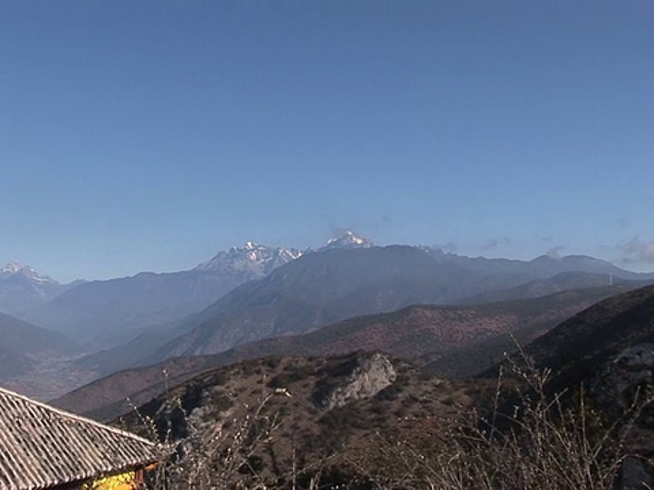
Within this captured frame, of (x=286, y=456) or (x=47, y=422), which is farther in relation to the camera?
(x=286, y=456)

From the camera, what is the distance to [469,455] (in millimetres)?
5849

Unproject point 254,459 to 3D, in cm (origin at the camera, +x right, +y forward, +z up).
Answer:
(-302, 2794, -887)

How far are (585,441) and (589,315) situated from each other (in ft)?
175

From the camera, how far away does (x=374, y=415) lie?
39.6 meters

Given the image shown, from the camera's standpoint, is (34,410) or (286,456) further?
(286,456)

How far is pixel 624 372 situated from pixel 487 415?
17170 millimetres

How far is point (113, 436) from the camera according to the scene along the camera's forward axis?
16.3 metres

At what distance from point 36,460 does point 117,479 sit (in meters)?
2.10

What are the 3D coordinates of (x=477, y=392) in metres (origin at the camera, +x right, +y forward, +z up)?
(8.18, 36.84, -8.03)

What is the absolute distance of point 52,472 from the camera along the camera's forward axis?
14.3 metres

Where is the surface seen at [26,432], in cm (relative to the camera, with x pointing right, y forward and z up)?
(-677, 1516, -422)

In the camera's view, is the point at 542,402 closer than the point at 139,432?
Yes

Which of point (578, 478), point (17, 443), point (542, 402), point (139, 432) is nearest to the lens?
point (578, 478)

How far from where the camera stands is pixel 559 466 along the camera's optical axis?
4.31 meters

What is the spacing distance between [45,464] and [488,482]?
41.2 feet

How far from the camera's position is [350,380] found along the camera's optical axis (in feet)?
147

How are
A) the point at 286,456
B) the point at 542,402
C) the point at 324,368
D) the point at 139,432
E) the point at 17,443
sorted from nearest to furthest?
1. the point at 542,402
2. the point at 17,443
3. the point at 139,432
4. the point at 286,456
5. the point at 324,368

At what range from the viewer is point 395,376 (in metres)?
46.9

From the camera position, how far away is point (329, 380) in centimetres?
4554

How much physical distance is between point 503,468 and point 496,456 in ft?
0.75

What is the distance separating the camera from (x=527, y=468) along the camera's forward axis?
4655mm

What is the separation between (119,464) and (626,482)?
41.9ft
